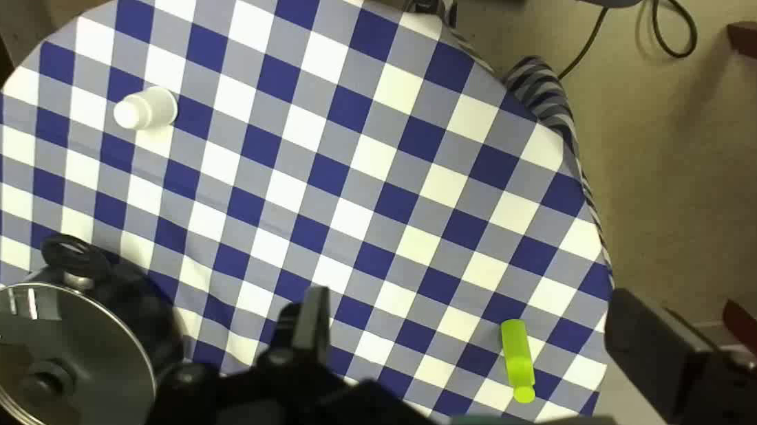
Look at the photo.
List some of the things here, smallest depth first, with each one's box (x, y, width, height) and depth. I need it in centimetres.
lime green bottle: [501, 319, 34, 85]; 55.0 cm
white plastic bottle: [114, 87, 64, 43]; 55.8 cm

